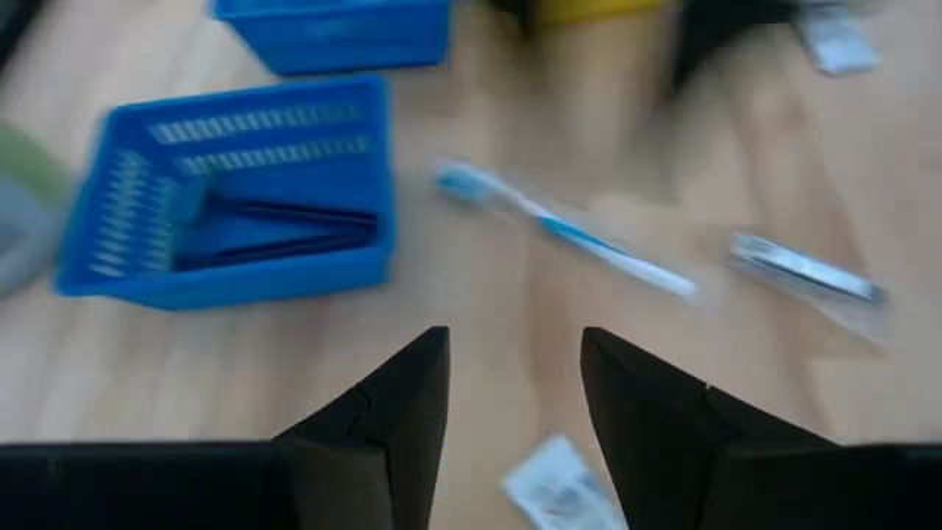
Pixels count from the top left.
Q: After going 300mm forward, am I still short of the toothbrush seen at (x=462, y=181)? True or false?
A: False.
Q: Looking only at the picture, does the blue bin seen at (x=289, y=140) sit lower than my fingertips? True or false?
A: False.
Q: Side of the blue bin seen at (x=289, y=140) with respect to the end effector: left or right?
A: Left.
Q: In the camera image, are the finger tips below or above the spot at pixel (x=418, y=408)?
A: Above.
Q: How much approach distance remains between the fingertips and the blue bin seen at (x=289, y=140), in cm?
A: 19.6cm.
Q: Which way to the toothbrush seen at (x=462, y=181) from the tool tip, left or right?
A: Left.
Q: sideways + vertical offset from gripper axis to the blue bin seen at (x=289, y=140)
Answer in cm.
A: 12.2cm left, then 3.1cm up.
